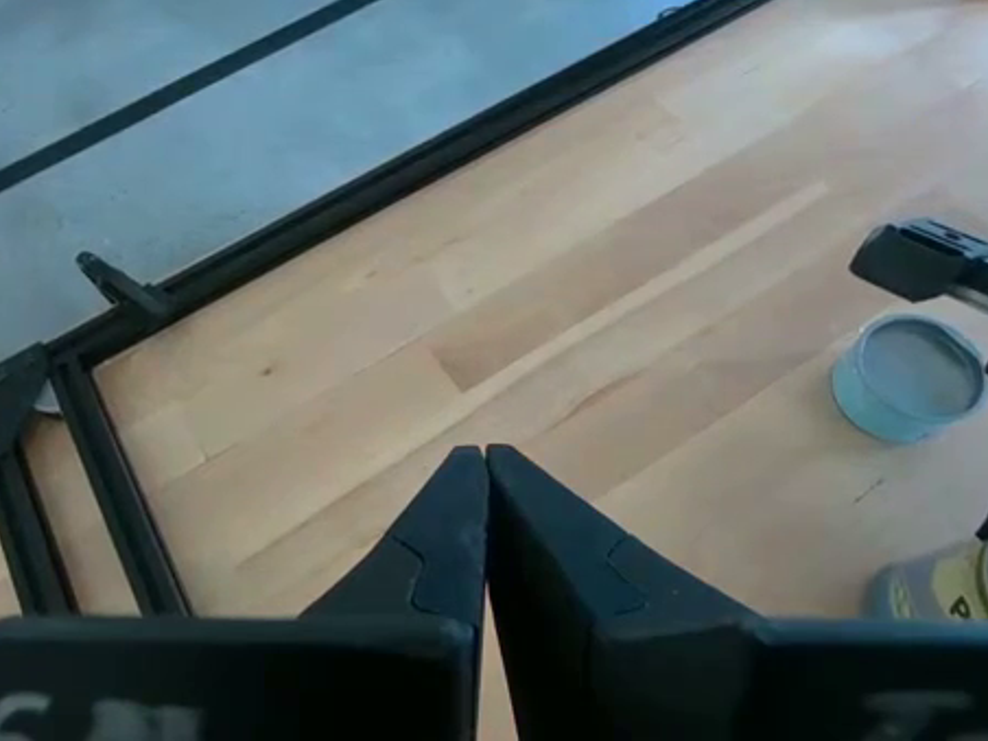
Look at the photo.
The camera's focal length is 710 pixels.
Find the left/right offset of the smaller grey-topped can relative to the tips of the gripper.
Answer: 26.0 cm right
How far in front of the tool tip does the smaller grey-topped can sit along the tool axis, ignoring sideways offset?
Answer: About 26.0 cm
